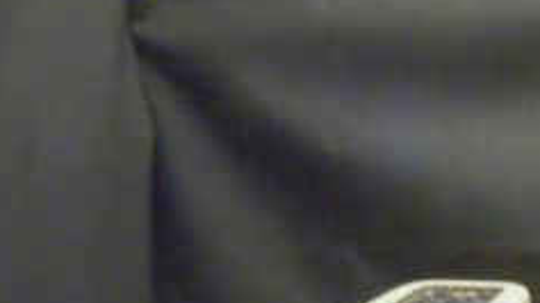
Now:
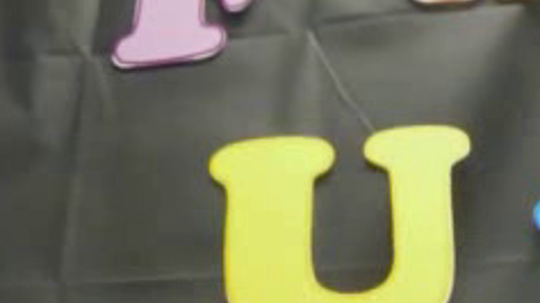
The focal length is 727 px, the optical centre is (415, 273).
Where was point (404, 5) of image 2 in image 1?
out of view
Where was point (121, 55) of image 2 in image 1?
out of view
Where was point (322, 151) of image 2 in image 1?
out of view
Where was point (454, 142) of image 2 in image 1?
out of view
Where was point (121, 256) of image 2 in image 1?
out of view
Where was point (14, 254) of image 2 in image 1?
out of view
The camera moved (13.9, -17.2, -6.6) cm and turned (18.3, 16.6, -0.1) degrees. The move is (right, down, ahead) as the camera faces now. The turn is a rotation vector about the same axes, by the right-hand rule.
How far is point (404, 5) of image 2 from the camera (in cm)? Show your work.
Same point in image 1: out of view, so can't triangulate
Depth ≈ 104.5 cm
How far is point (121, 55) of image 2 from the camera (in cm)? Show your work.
Same point in image 1: out of view, so can't triangulate
Depth ≈ 105.1 cm
